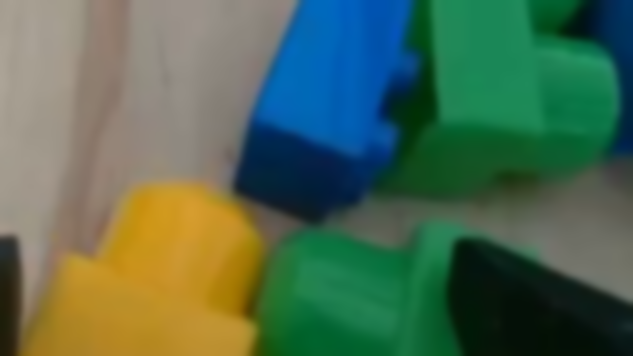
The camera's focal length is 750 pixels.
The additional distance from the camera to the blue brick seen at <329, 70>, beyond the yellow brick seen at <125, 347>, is 2.1 centimetres.
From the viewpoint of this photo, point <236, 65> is 14.8 centimetres away.
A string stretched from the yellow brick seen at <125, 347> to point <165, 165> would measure 4.7 centimetres.
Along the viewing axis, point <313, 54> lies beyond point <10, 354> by 2.6 centimetres.
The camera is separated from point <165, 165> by 13.6 centimetres.
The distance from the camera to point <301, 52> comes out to 11.8 centimetres.
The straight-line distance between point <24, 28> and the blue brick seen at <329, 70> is 6.7 centimetres.
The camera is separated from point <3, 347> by 8.9 centimetres.
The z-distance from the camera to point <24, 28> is 14.3 centimetres.
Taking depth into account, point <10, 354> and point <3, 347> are 0.3 centimetres apart.
